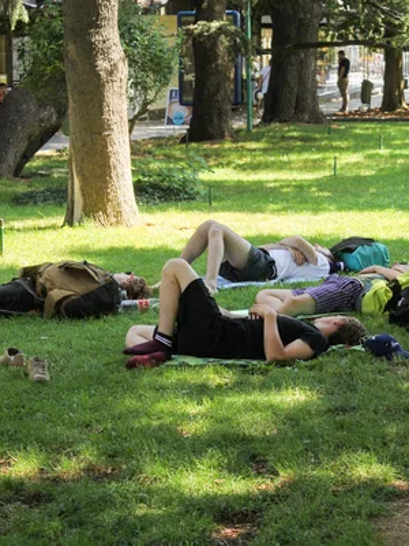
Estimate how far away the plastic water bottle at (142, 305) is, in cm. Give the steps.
Edge pixels: (120, 306), (158, 304)
Real span parallel to the image plane ≈ 30.3 cm
Apparent span = sqrt((158 - 120)^2 + (306 - 304)^2) = 38 px
Focal length ≈ 1160 px
Depth = focal length * real span / apparent span = 1160 * 30.3 / 38 = 924.9 cm
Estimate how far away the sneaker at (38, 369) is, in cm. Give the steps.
Edge pixels: (38, 356), (38, 382)
Real span parallel to the image plane ≈ 16.1 cm
Apparent span = 382 - 356 = 26 px
Depth = focal length * real span / apparent span = 1160 * 16.1 / 26 = 718.3 cm
